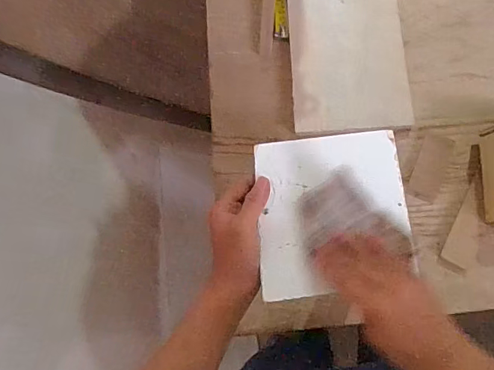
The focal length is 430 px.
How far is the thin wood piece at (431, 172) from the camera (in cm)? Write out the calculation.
Edges: (441, 135), (420, 200)
Physical size ~ 10.9 cm
Size in pixels = sqrt((441 - 420)**2 + (200 - 135)**2) = 68 px
Depth = focal length * physical size / size in pixels = 430 * 10.9 / 68 = 68.9 cm
